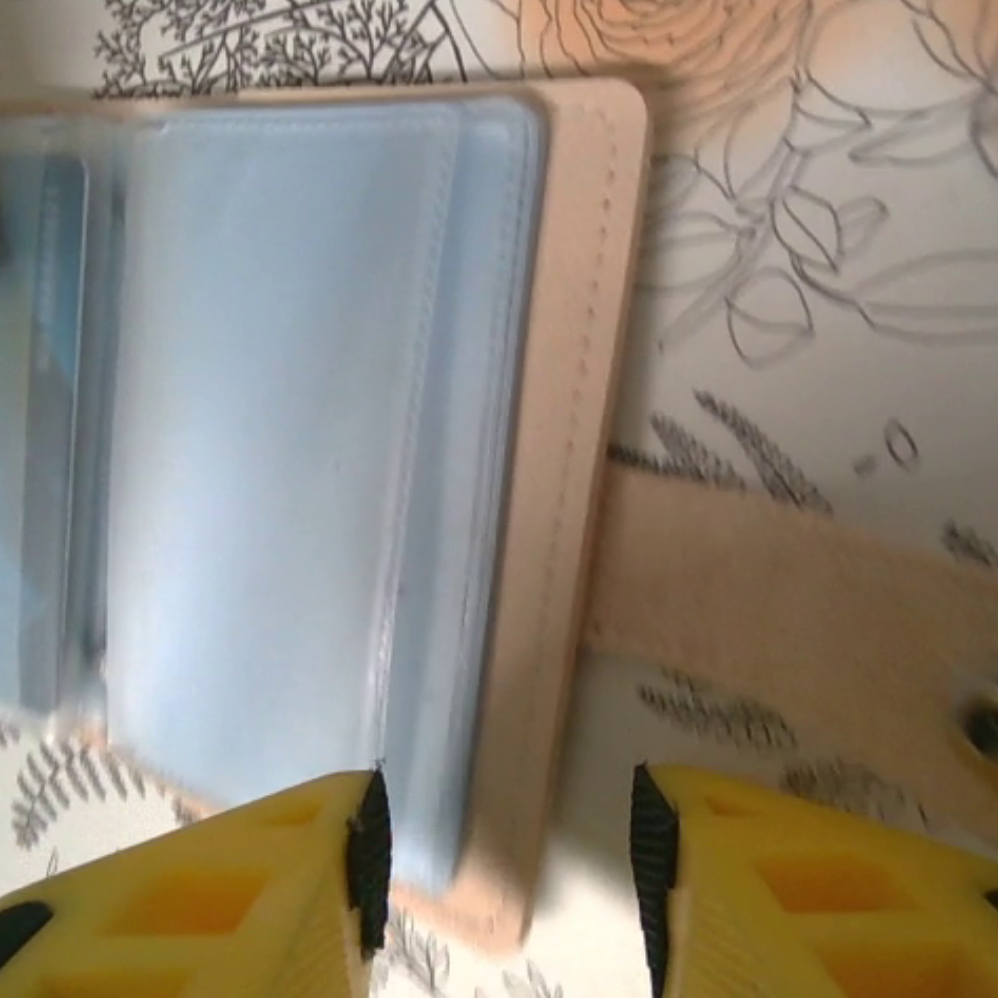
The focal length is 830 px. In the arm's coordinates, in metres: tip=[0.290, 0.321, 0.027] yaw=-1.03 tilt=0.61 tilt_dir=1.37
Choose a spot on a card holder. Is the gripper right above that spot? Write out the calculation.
Card holder: at (317, 408)
Spot straight below the gripper: (542, 778)
Gap right in the image: about -0.028 m
Gap up in the image: about 0.046 m
Image right, in the arm's axes = (cos(yaw), sin(yaw)) = (cos(-1.03), sin(-1.03)) = (0.515, -0.857)
Image up, in the arm's axes = (-sin(yaw), cos(yaw)) = (0.857, 0.515)
Move = gap right * image right + gap up * image up = -0.028 * (0.515, -0.857) + 0.046 * (0.857, 0.515) = (0.025, 0.048) m
Target = tip + move = (0.290, 0.321) + (0.025, 0.048) = (0.315, 0.369) m
Length of the move = sqrt(0.025^2 + 0.048^2) = 0.054 m
Lined up (within 0.02 m)? 0.054 >= 0.02, so no
